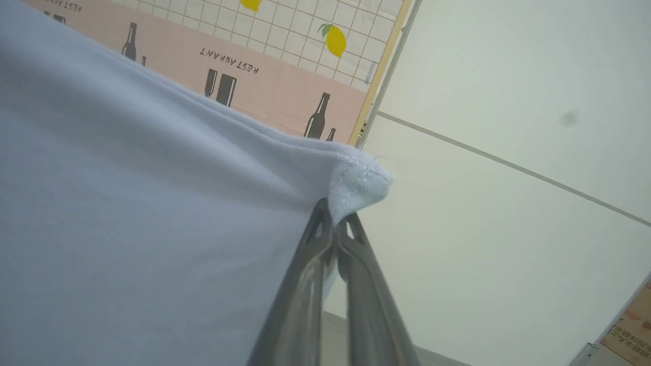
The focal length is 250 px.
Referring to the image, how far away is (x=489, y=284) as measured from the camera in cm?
93.7

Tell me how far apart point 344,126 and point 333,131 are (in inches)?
1.38

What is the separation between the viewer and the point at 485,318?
974mm

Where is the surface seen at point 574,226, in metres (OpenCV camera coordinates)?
(0.876, 0.160, 0.853)

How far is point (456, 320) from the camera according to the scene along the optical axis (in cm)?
98.6

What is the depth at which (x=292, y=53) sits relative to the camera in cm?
66.0

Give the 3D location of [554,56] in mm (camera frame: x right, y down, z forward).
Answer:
(677, -372, 715)

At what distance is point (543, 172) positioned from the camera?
807 mm

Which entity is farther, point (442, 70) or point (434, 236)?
point (434, 236)

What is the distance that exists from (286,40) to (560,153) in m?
0.910

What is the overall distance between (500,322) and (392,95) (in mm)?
977

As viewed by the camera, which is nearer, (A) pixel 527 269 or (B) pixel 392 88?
(B) pixel 392 88

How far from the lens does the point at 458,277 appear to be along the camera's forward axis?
3.082 ft

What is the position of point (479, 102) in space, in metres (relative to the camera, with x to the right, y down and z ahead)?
(0.472, -0.242, 0.764)

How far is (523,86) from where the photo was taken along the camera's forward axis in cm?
74.1

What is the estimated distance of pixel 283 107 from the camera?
69.9 centimetres

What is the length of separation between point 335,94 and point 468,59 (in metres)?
0.428

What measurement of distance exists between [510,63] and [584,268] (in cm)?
80.5

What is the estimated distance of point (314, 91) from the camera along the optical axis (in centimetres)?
68.3

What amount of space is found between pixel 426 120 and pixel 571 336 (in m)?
1.081
